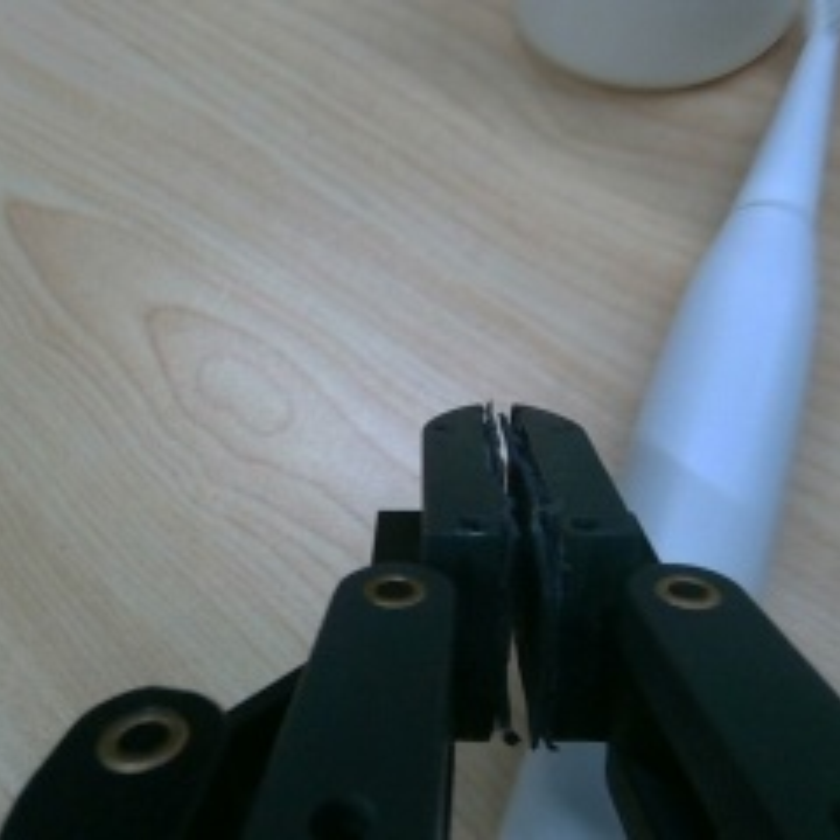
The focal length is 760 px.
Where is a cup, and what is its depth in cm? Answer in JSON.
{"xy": [652, 43], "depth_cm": 16.4}
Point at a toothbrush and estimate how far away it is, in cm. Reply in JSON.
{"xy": [705, 481], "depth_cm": 11.5}
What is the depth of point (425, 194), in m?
0.172
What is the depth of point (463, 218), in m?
0.167
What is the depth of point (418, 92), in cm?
18.7
